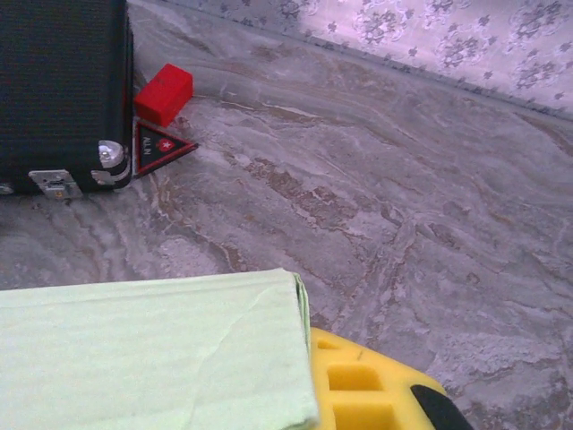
* **TCP to the black case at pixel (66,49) along tool axis:** 0.254 m
* **tool-frame move to the small red block:** 0.117 m left, 0.036 m up and 0.291 m forward
* **wrist frame vert delta from the gripper axis to the black case:** 0.074 m up
* **gripper lateral delta to the black case:** 0.186 m left
